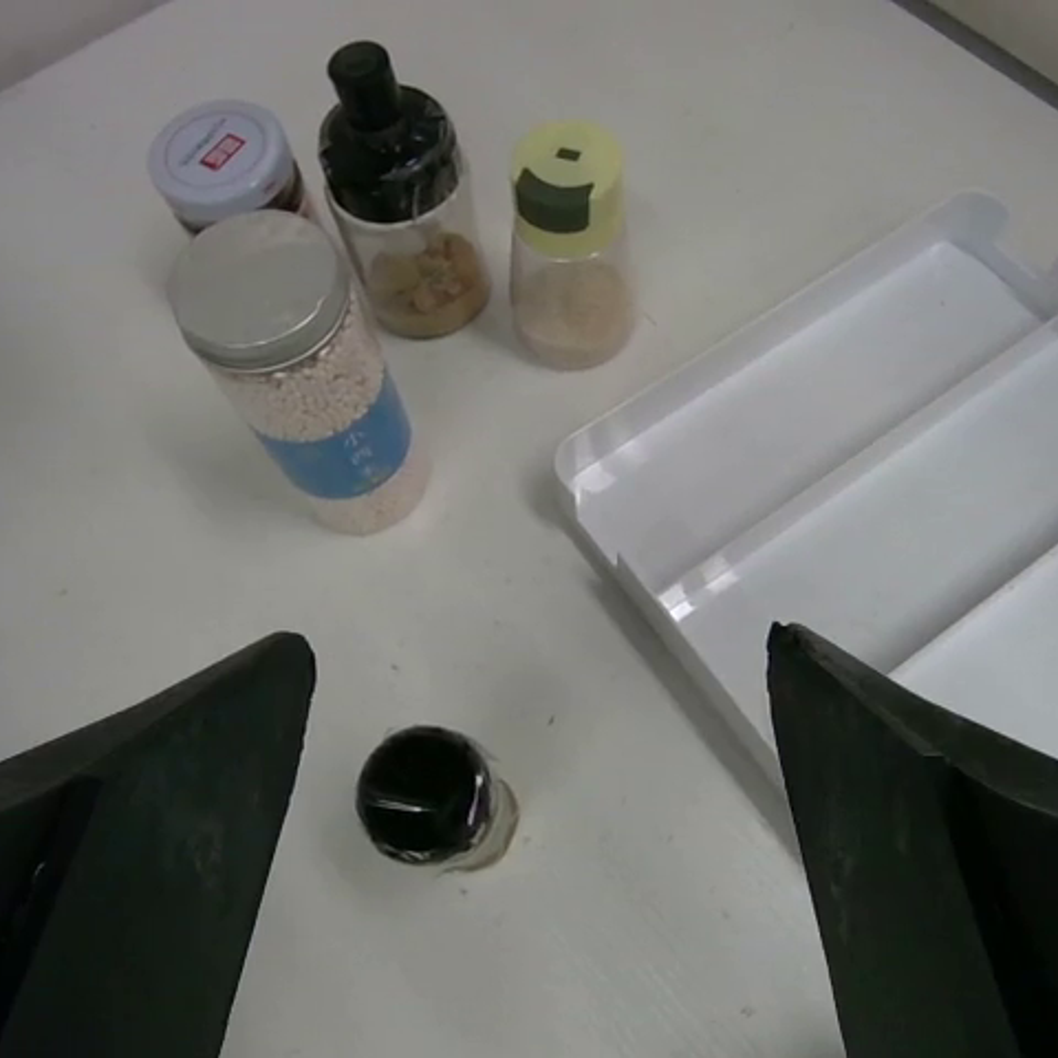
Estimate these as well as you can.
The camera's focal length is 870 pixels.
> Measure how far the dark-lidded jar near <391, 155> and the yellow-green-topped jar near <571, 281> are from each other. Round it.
0.09 m
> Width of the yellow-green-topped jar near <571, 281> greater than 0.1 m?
No
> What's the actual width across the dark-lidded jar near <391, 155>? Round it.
0.06 m
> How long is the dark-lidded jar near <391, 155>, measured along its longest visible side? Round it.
0.14 m
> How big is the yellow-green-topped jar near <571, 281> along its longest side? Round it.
0.11 m
